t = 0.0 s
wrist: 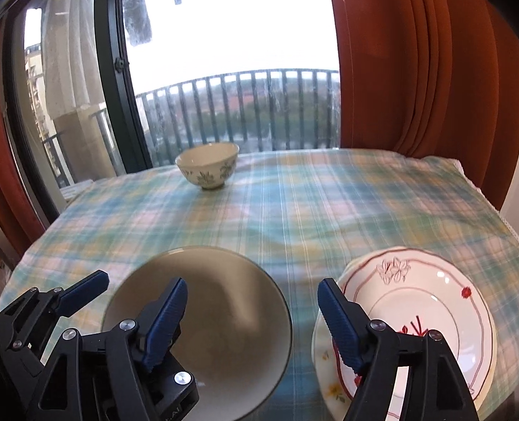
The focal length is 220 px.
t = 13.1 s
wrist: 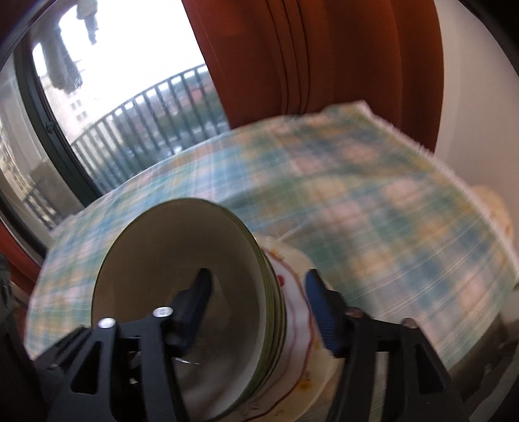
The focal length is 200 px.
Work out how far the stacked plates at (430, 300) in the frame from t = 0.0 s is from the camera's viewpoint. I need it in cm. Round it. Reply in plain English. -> Roughly 15 centimetres from the viewpoint.
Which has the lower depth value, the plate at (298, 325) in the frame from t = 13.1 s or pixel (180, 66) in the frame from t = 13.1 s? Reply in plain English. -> The plate at (298, 325) in the frame from t = 13.1 s is closer.
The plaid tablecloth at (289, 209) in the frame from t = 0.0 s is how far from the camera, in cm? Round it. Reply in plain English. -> 34 centimetres.
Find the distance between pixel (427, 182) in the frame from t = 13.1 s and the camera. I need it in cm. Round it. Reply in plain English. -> Around 24 centimetres.
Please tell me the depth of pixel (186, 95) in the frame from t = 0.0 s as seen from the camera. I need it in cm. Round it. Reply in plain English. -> 60 centimetres or so.
